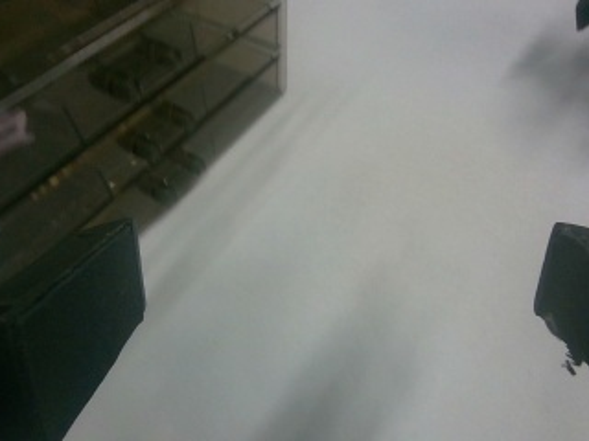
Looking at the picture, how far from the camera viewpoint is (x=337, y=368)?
18.4 cm

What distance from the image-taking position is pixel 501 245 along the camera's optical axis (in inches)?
8.89

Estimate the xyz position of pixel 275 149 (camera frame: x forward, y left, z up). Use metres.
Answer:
(0.261, 0.012, 0.046)

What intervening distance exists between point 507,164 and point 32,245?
0.894 ft

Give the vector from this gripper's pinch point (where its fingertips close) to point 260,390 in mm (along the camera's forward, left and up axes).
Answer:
(65, 27, -69)

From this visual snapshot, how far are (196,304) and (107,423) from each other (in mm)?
62

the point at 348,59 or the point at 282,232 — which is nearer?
the point at 282,232

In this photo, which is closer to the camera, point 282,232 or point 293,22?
point 282,232

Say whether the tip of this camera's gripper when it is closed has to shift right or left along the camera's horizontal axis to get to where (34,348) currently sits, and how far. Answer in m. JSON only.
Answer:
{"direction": "left", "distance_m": 0.050}

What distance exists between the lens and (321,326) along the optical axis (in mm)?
195

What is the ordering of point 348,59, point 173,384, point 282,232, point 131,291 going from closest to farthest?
point 131,291 → point 173,384 → point 282,232 → point 348,59

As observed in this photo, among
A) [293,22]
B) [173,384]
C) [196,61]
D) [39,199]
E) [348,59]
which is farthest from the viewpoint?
[293,22]

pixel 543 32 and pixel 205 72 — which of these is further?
pixel 543 32

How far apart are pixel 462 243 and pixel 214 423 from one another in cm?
16.0

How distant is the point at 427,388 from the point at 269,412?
2.85 inches

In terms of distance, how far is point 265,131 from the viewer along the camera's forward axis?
0.271m

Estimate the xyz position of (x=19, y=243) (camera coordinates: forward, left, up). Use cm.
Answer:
(15.7, 10.8, -0.9)

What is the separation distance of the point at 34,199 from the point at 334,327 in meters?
0.141

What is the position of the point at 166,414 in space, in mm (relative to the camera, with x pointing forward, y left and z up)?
(170, 55, -83)

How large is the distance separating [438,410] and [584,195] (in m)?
0.175

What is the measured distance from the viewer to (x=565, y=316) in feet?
0.258

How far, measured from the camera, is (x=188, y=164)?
228 mm

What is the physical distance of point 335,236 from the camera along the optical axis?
0.225m

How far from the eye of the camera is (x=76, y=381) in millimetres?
66

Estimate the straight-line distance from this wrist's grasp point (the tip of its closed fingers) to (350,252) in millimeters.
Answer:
109

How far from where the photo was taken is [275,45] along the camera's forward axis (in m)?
0.254

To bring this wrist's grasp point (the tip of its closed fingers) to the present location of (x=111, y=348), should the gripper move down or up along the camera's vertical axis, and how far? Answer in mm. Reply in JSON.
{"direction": "down", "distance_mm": 18}
